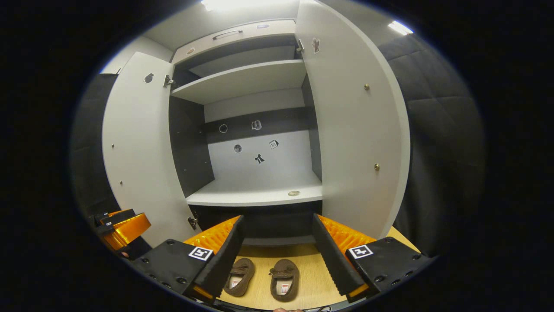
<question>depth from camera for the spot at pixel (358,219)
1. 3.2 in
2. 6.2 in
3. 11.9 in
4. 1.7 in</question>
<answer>2</answer>
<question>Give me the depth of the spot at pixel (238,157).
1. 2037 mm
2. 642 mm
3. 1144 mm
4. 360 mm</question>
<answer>2</answer>
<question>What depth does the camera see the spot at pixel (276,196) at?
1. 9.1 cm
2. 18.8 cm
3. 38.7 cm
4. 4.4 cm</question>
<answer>3</answer>
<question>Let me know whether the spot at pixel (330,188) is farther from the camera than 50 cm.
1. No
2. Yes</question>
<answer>1</answer>
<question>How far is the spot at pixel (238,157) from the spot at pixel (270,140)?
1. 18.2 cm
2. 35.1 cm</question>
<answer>1</answer>
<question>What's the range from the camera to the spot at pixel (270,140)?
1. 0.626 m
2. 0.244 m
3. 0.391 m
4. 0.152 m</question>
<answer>1</answer>
